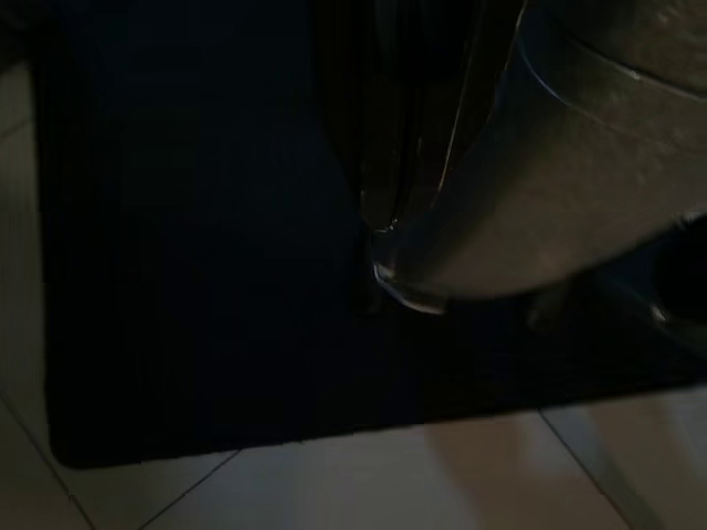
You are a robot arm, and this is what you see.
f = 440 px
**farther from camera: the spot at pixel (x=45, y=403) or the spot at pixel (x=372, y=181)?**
The spot at pixel (x=45, y=403)

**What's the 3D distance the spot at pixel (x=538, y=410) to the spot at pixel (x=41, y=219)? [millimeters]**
847 mm

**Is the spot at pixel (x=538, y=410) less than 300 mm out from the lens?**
No

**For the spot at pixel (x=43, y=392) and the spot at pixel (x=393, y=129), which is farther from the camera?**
The spot at pixel (x=43, y=392)

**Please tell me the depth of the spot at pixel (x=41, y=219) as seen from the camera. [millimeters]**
709 mm

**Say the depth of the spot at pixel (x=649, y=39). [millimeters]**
97 mm

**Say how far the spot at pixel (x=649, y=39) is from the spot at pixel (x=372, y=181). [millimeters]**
73 mm

